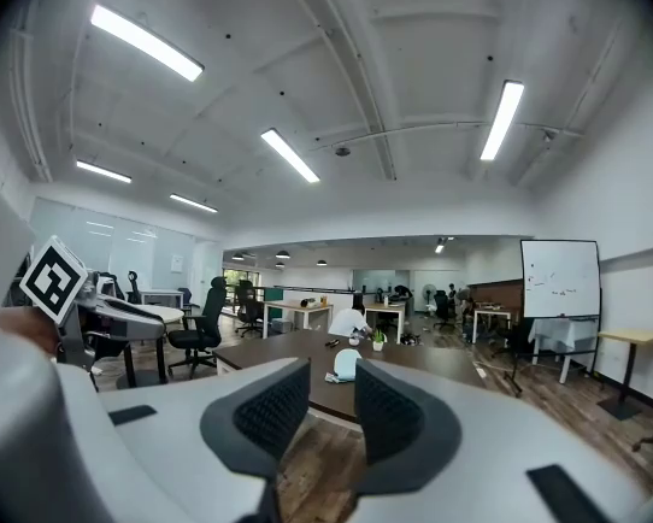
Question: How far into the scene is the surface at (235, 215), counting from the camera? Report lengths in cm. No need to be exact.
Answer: 546 cm

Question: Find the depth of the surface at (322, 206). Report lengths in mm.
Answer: 4071 mm

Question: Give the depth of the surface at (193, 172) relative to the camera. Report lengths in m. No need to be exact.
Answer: 3.64 m

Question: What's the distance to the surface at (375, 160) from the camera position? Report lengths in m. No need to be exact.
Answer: 3.19 m

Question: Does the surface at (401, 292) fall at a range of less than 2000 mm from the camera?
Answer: No

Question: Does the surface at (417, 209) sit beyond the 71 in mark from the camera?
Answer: Yes

